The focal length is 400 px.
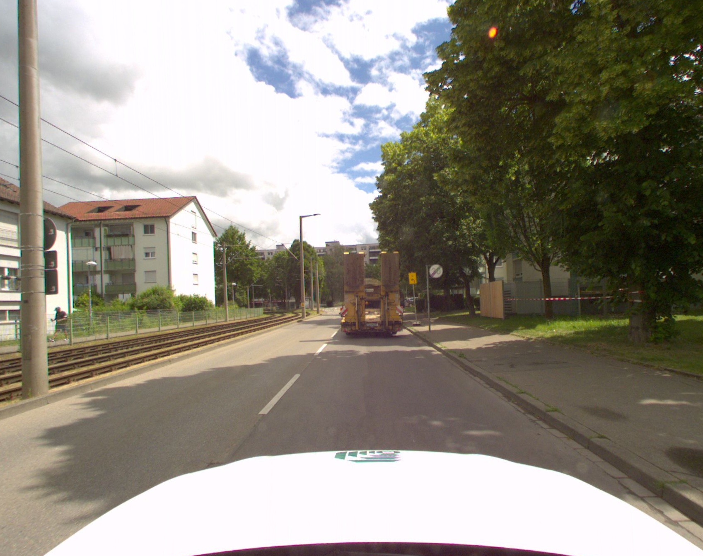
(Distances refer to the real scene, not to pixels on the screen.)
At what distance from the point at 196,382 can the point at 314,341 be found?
773 cm

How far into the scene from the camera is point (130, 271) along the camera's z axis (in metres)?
48.6

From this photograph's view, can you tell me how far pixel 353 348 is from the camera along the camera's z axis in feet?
41.9

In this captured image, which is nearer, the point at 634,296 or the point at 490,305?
the point at 634,296

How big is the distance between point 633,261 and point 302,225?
3197 cm

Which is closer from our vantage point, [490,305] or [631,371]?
[631,371]

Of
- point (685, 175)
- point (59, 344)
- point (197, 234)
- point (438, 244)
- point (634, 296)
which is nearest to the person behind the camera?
point (685, 175)

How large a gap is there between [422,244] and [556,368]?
55.7 ft

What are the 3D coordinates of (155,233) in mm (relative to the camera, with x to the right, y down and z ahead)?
(-22482, -4961, 47290)

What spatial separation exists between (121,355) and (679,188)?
16031 mm

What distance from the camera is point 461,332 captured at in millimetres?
16219

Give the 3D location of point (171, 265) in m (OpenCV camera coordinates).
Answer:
(-20.74, -1.36, 47.06)

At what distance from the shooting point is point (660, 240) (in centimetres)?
806

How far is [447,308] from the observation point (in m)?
33.1

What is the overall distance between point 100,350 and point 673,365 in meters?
18.6

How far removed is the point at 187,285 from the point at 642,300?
49.7 m

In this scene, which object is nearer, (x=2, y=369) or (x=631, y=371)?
(x=631, y=371)

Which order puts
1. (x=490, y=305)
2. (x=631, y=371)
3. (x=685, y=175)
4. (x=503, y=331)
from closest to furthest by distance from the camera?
(x=631, y=371), (x=685, y=175), (x=503, y=331), (x=490, y=305)

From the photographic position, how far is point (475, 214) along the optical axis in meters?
24.0

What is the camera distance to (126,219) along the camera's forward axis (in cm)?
4716

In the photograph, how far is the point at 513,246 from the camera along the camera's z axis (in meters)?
17.1

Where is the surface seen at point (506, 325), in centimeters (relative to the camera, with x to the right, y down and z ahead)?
(648, 196, 1646)

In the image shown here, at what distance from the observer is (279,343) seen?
15.2m
